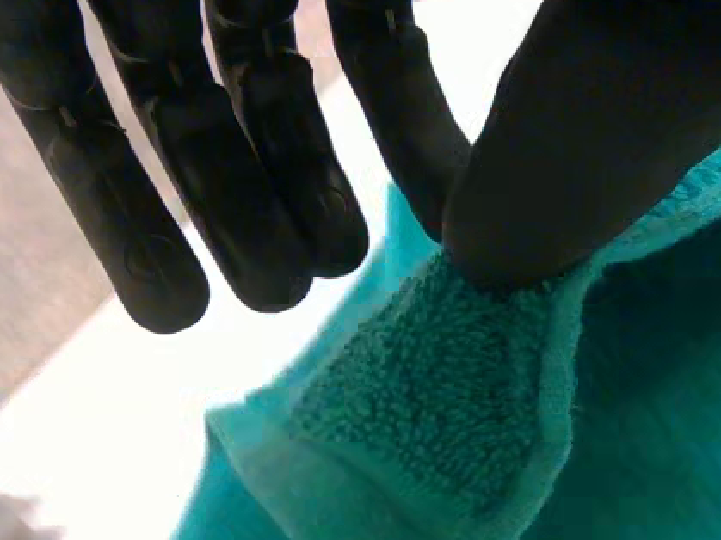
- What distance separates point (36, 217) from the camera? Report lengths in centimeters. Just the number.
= 58.3
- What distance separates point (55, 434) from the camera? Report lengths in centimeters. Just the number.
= 43.4
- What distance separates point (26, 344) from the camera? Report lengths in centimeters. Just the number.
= 58.0
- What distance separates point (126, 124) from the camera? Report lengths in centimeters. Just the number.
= 62.5
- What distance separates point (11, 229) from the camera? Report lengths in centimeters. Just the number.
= 57.1
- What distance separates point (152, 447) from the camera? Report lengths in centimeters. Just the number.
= 33.3
